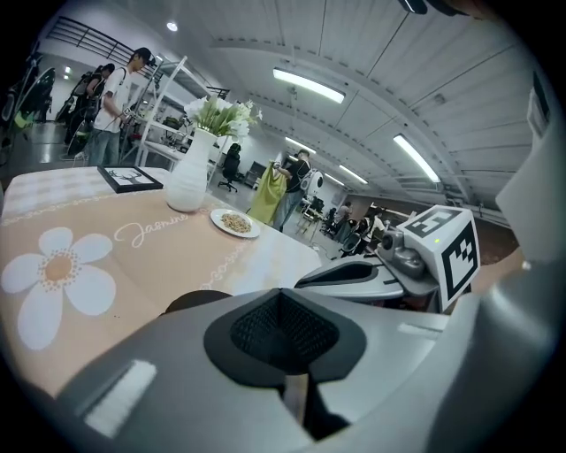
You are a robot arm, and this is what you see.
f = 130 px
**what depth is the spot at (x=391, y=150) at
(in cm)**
226.5 cm

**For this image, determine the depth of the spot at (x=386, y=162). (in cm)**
283.1 cm

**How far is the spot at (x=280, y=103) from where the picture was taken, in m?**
2.817 m

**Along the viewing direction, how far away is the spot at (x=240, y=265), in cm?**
24.4 cm

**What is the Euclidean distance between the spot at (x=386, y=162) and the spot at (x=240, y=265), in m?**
4.303 m

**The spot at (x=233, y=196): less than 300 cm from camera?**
no

